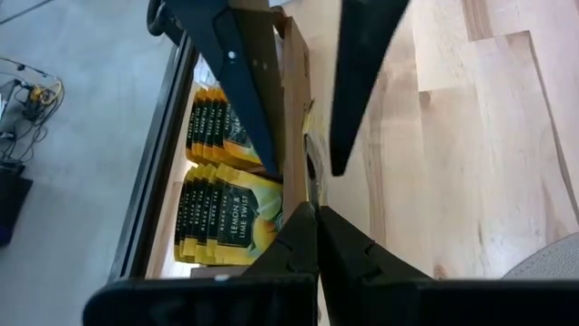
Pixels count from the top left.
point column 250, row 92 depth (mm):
85
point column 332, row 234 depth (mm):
81
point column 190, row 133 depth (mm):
242
